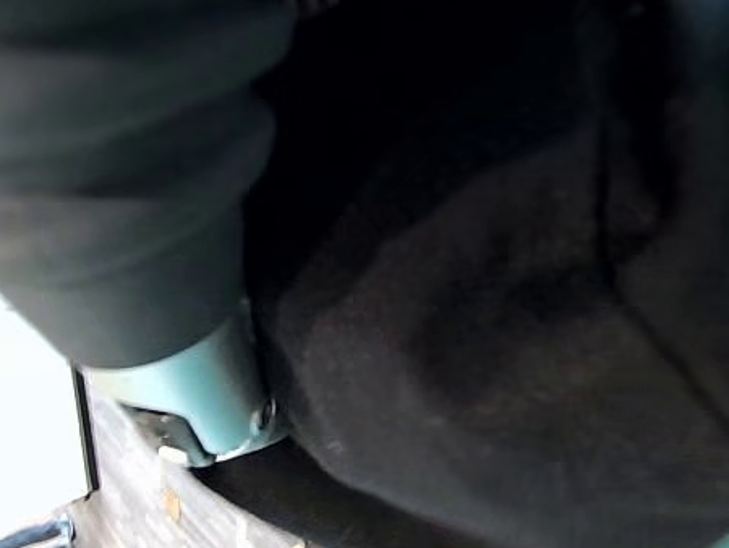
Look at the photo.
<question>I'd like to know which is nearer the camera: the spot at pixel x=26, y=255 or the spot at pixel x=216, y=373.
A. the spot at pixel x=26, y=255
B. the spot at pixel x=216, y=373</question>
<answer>A</answer>
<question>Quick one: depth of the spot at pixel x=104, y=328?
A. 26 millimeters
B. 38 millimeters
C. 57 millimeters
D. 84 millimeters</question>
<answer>D</answer>
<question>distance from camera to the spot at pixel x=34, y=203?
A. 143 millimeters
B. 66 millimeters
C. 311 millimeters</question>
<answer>B</answer>
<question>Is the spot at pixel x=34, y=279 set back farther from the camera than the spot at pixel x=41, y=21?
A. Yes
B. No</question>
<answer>A</answer>
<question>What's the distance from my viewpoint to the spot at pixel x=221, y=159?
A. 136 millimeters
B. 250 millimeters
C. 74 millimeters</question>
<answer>C</answer>
